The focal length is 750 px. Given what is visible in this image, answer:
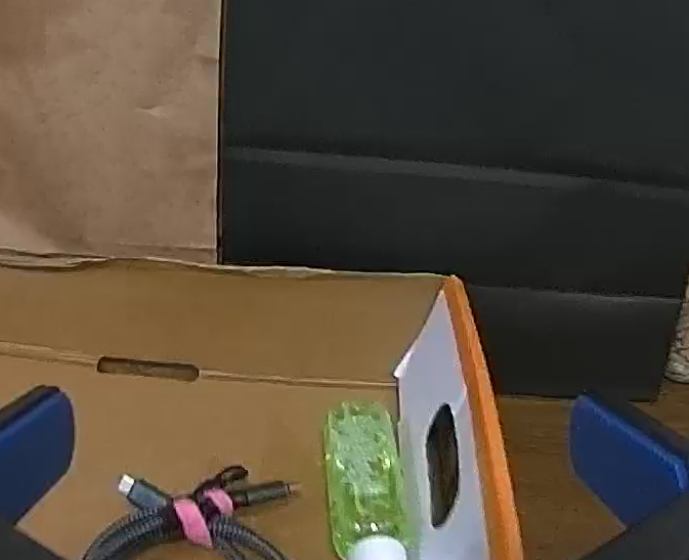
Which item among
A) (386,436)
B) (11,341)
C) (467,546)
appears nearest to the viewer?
(467,546)

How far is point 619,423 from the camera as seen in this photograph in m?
0.12

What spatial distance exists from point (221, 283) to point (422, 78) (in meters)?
0.15

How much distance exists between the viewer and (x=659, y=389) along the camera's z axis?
1.344ft

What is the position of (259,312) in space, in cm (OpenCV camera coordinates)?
(-4.5, 1.8, 40.2)

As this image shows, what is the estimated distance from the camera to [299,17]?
0.36 m

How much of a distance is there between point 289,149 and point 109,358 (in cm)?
15.9

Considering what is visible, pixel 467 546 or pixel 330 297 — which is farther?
pixel 330 297

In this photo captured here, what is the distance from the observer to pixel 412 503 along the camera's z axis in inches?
12.37

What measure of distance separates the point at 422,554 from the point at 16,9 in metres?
0.39

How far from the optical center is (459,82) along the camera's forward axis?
359 millimetres

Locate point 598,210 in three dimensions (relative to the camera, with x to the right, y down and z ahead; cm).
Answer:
(13.0, -3.4, 37.4)

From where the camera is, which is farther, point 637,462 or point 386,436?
point 386,436

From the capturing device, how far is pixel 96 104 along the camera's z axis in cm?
42.7

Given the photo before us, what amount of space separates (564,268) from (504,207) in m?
0.05

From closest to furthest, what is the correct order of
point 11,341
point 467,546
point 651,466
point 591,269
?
1. point 651,466
2. point 467,546
3. point 591,269
4. point 11,341

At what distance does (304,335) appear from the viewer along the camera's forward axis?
1.333 feet

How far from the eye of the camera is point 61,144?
0.44 metres

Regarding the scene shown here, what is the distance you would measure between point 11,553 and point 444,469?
0.25 metres

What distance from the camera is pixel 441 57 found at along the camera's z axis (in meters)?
0.36

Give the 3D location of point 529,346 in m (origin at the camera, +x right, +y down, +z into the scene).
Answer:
(0.101, 0.037, 0.408)

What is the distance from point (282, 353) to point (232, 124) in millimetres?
126

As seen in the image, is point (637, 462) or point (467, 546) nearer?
point (637, 462)
